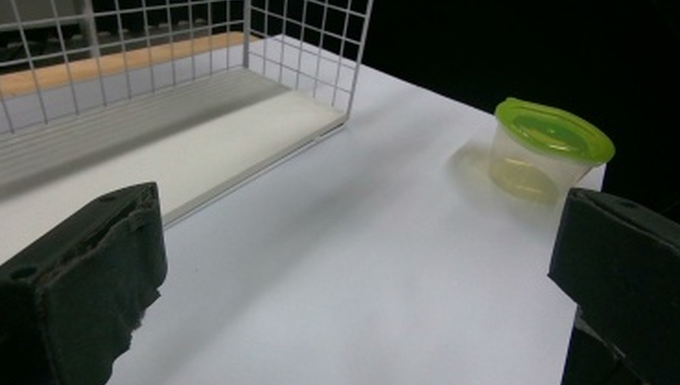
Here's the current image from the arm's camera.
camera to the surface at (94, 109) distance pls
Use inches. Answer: 13.7 inches, roughly.
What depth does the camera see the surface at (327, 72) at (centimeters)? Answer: About 54.0 centimeters from the camera.
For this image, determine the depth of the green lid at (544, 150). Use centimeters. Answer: 34.4 centimeters, roughly.
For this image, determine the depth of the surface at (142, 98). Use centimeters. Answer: 37.8 centimeters or so.
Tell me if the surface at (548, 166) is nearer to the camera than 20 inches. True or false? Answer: True
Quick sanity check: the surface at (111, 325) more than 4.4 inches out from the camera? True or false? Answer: False
